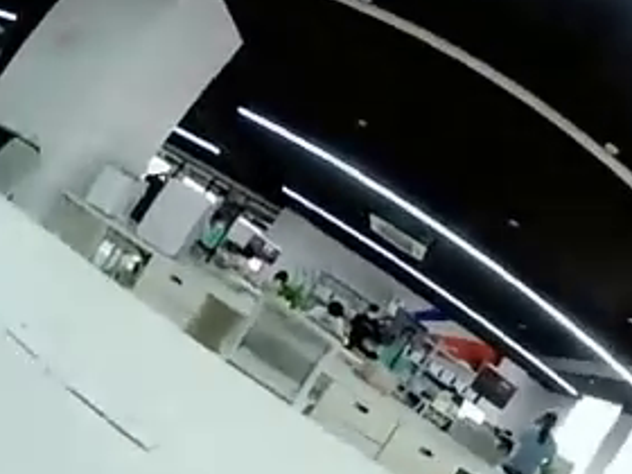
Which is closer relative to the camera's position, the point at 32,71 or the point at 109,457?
the point at 109,457

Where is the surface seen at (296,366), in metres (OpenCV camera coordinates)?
(-0.090, 0.606, 2.175)

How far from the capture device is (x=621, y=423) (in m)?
4.428

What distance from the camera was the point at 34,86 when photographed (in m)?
2.836

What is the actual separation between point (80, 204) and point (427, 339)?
3.446 m

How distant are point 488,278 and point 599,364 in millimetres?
1648

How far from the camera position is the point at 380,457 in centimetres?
216.6

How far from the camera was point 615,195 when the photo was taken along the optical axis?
8.990 feet

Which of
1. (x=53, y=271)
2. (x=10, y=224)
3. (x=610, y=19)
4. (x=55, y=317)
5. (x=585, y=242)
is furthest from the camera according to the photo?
(x=585, y=242)

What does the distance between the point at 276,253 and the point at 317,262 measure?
1.423 ft

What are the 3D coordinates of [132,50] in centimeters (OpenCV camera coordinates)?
(-116.5, -129.0, 282.0)

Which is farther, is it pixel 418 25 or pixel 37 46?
pixel 37 46

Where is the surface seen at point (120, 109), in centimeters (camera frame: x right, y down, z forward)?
(-130.9, -94.4, 303.4)

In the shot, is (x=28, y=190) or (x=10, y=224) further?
(x=28, y=190)

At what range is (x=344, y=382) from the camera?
2373mm

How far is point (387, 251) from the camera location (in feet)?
15.631

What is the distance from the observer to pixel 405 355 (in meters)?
4.567

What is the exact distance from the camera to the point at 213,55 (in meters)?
3.652

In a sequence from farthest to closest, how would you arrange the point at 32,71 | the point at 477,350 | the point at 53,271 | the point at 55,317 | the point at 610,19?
the point at 477,350
the point at 32,71
the point at 610,19
the point at 53,271
the point at 55,317

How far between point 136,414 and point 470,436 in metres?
3.379

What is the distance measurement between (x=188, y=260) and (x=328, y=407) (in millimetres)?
1229

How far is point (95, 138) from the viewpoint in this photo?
115.85 inches

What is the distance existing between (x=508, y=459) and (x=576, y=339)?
5.768 feet
